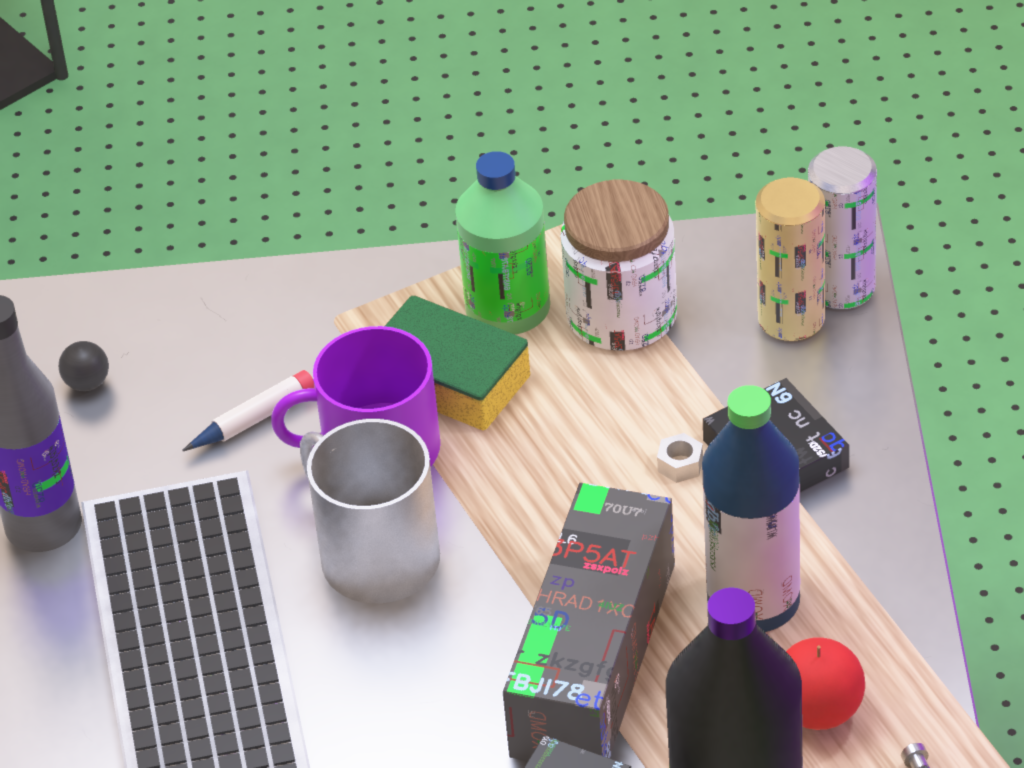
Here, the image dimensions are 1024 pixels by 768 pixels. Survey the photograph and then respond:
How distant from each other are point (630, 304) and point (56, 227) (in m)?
1.253

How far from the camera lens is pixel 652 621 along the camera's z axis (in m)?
2.688

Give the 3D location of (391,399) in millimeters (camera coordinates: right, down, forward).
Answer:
(-94, 12, 2865)

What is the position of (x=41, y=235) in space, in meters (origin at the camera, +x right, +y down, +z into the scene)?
(-0.507, -0.160, 3.950)

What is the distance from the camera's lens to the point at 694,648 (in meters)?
2.332

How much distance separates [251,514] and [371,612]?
0.130 m

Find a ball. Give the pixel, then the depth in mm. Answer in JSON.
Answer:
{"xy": [83, 366], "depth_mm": 2876}

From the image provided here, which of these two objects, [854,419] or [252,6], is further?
[252,6]

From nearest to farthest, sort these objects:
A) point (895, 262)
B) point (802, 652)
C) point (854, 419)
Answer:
point (802, 652) → point (854, 419) → point (895, 262)

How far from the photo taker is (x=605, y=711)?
2.574 m

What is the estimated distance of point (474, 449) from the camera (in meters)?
2.834

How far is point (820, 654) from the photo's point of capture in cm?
258.9

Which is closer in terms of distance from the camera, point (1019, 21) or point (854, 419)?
point (854, 419)

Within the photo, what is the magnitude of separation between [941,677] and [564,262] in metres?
0.462

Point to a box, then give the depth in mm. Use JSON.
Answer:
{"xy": [591, 622], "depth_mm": 2606}

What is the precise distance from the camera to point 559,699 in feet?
8.396

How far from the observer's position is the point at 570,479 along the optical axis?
2.806m

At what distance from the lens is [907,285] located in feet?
12.518

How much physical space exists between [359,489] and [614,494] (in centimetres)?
20.5
